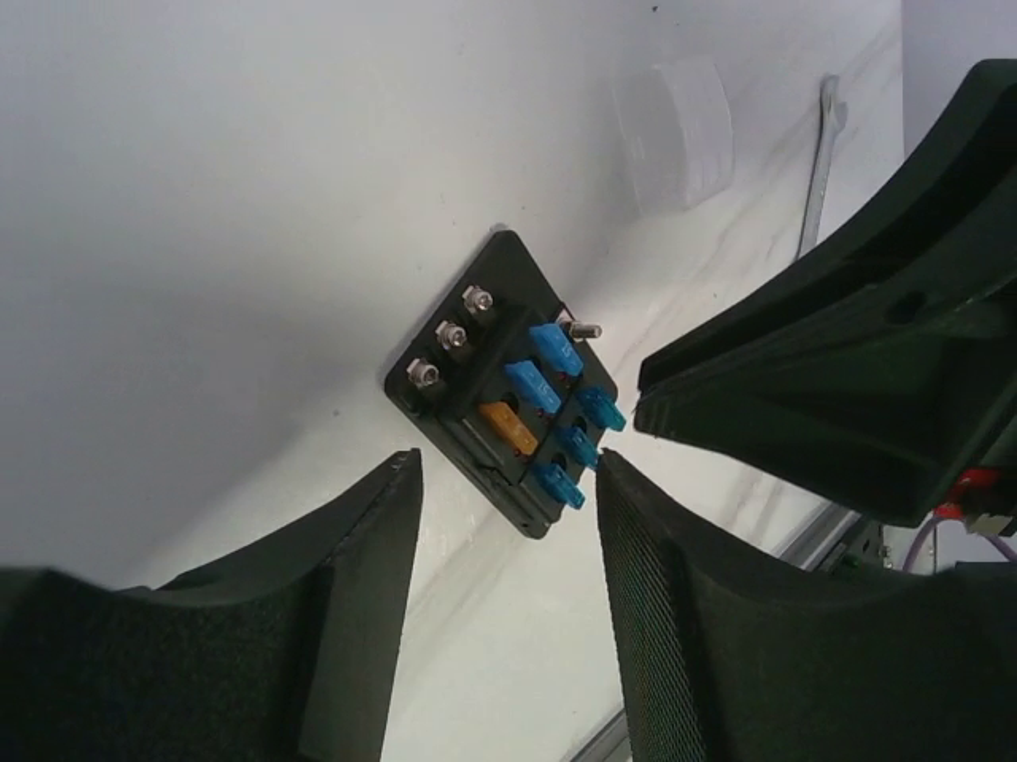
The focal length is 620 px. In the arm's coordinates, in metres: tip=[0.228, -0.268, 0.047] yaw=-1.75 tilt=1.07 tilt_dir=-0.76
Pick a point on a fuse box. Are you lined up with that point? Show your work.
Fuse box: pixel (506, 381)
Going straight down, the gripper lands at: (382, 440)
Error right in the picture: about 0.031 m
Error up in the picture: about 0.017 m
Picture right, in the arm's axes = (cos(yaw), sin(yaw)) = (cos(-1.75), sin(-1.75)) = (-0.178, -0.984)
Picture up, in the arm's axes = (-sin(yaw), cos(yaw)) = (0.984, -0.178)
Move = error right * picture right + error up * picture up = 0.031 * (-0.178, -0.984) + 0.017 * (0.984, -0.178) = (0.011, -0.034) m
Goal = tip + move = (0.228, -0.268) + (0.011, -0.034) = (0.239, -0.302) m
Distance to move = sqrt(0.011^2 + (-0.034)^2) = 0.036 m
Lined up (within 0.02 m)? 0.036 >= 0.02, so no
